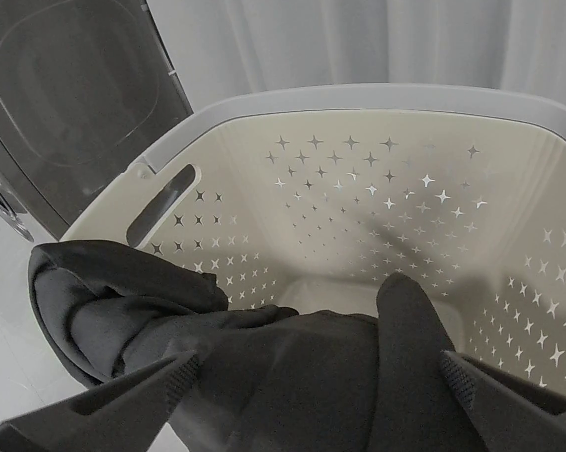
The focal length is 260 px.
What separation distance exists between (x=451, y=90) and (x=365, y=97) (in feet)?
0.257

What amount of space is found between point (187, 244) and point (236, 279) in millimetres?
107

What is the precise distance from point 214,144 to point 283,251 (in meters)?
0.217

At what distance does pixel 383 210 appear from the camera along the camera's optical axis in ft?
0.994

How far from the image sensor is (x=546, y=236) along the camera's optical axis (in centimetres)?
15.5

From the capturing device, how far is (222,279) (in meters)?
0.347

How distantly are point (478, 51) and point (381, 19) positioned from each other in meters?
0.163

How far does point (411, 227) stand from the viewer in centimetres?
30.0

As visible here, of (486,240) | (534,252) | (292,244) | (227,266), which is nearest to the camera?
(534,252)

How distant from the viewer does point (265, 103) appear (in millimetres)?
267

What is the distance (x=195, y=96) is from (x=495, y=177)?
60.1 centimetres

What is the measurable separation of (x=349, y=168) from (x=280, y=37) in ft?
1.033

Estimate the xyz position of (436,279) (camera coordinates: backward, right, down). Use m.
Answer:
(-0.337, 0.226, 0.081)

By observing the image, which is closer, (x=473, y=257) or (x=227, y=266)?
(x=473, y=257)

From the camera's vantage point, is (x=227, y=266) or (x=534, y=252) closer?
(x=534, y=252)

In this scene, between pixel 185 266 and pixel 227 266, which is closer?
pixel 185 266

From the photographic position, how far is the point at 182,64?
49.7 cm

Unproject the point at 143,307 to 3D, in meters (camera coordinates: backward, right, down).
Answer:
(-0.162, -0.095, 0.055)

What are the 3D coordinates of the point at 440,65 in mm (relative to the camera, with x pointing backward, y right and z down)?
(-329, 250, -264)

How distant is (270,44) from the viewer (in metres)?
0.412

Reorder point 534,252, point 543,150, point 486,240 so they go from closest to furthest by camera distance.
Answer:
point 543,150 < point 534,252 < point 486,240

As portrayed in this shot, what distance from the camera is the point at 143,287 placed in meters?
0.169

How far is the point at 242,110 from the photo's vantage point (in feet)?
0.924
